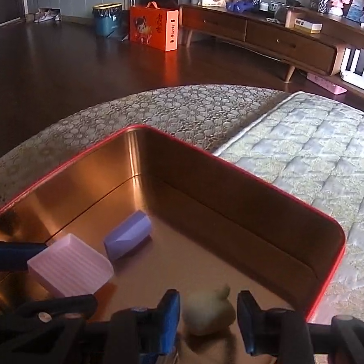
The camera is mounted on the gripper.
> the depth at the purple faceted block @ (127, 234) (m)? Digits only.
0.205
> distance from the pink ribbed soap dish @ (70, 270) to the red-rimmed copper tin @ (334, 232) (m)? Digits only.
0.161
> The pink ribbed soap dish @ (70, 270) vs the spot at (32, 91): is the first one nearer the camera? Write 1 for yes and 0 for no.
1
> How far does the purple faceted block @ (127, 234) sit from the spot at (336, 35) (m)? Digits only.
1.690
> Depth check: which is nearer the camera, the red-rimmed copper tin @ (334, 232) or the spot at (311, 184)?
red-rimmed copper tin @ (334, 232)
